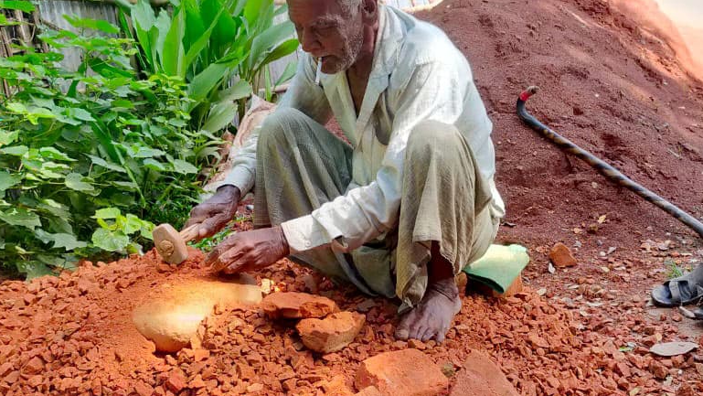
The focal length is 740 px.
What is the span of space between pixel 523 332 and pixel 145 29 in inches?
116

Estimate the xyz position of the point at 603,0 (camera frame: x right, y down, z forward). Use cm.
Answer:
(269, -211, 765)

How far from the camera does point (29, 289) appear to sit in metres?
2.70

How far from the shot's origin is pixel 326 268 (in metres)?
2.57

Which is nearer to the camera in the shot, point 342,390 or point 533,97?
point 342,390

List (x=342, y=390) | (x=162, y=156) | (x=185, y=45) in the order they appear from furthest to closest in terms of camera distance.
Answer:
1. (x=185, y=45)
2. (x=162, y=156)
3. (x=342, y=390)

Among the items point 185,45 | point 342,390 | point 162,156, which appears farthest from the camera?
point 185,45

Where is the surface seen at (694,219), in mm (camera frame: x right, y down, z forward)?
(1715, 112, 3568)

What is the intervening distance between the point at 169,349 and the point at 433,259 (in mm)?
831

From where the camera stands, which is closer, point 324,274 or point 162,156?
point 324,274

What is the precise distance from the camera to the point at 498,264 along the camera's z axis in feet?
8.60

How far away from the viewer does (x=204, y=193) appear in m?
3.70

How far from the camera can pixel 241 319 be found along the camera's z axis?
2.28 m

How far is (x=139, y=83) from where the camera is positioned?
355cm

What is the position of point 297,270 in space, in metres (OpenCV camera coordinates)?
(-0.19, 0.26, 2.76)

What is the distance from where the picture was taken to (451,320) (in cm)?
234

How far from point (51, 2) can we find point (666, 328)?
11.9 feet

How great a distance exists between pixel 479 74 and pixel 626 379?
3.10 m

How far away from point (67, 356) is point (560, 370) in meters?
1.46

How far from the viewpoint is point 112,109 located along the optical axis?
11.2 feet

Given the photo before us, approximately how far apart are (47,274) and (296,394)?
4.89ft

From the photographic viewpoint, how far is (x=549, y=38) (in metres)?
5.80

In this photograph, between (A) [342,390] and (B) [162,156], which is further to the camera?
(B) [162,156]
